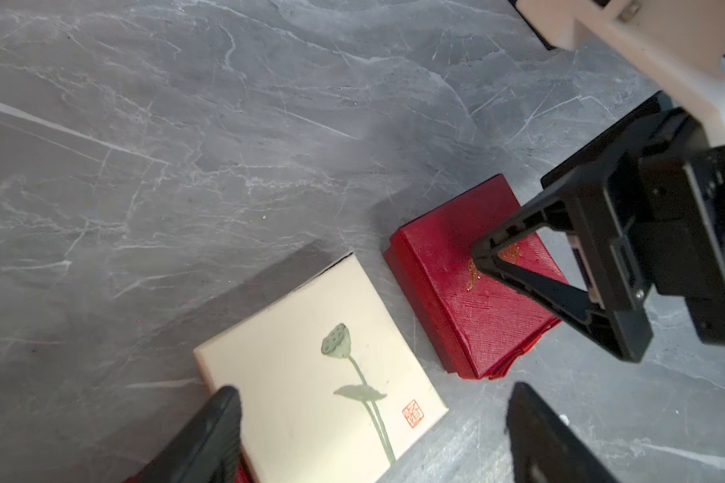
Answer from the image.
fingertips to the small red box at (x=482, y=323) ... 5.4 in
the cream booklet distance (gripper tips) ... 3.7 in
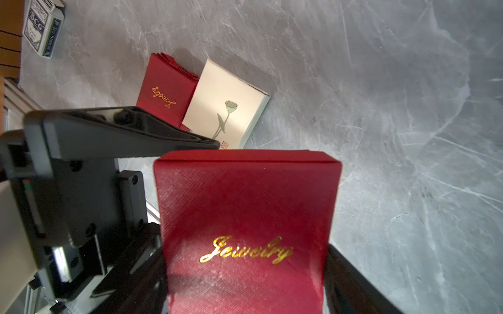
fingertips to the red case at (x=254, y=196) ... 1.5 in
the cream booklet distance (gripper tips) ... 6.5 in
